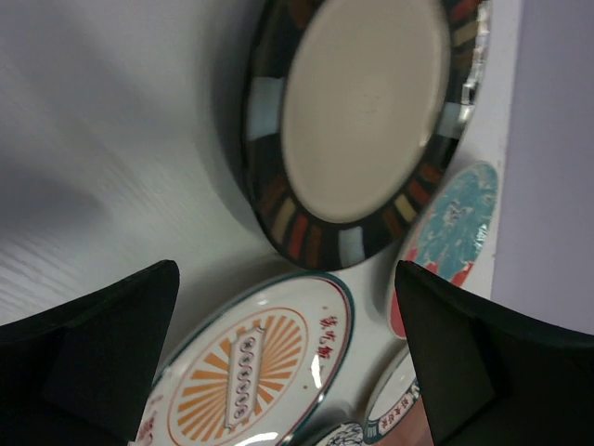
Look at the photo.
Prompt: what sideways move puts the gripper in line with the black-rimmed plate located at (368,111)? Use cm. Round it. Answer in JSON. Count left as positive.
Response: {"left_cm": -5}

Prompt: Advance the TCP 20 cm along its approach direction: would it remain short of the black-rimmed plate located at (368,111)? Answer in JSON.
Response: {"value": false}

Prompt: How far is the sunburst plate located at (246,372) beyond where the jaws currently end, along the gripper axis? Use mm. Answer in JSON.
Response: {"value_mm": 6}

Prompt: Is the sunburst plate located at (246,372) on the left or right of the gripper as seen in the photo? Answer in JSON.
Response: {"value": "left"}

